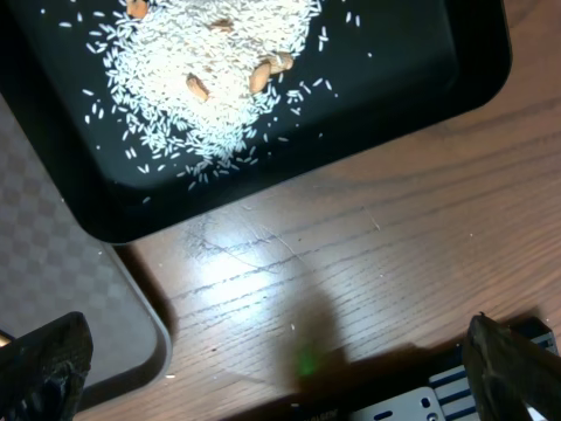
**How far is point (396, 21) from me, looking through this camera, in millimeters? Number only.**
239

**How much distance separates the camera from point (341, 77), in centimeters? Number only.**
24.9

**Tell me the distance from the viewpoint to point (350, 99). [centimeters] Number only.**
25.3

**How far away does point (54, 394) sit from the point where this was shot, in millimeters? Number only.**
79

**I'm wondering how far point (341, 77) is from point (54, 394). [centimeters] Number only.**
22.9

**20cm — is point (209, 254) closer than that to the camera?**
no

